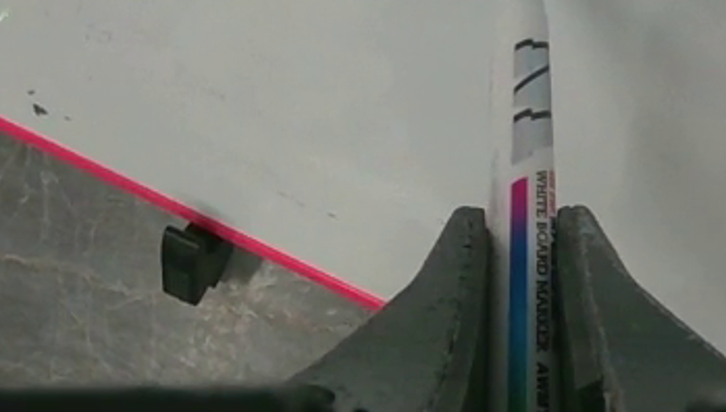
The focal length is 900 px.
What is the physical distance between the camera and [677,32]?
0.17 m

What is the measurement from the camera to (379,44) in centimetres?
21.2

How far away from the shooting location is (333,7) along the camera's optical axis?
0.21 meters

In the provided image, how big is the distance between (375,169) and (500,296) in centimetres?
13.1

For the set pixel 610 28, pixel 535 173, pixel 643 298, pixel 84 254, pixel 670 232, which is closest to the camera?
pixel 643 298

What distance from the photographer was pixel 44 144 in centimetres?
32.9

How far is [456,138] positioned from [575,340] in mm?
132

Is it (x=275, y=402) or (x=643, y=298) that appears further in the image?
(x=643, y=298)

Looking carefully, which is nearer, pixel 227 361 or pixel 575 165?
pixel 575 165

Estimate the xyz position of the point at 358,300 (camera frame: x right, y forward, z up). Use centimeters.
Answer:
(0.0, 30.1, -3.0)

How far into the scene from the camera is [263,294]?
334mm

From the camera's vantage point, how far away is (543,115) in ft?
0.46

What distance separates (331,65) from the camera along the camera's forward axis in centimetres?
22.6

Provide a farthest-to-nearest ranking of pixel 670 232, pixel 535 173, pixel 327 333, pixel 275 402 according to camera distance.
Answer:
1. pixel 327 333
2. pixel 670 232
3. pixel 535 173
4. pixel 275 402

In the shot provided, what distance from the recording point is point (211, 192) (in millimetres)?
299

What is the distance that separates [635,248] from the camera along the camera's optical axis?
21.8 centimetres

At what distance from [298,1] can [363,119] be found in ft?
0.12

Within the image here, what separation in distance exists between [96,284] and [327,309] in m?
0.09

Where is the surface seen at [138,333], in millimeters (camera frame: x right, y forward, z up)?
(-78, 347, -45)

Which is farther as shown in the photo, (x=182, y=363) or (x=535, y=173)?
(x=182, y=363)

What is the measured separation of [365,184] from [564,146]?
68mm

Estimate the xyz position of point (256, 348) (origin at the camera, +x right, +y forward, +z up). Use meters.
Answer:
(-0.035, 0.336, -0.050)

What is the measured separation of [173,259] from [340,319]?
6.1cm
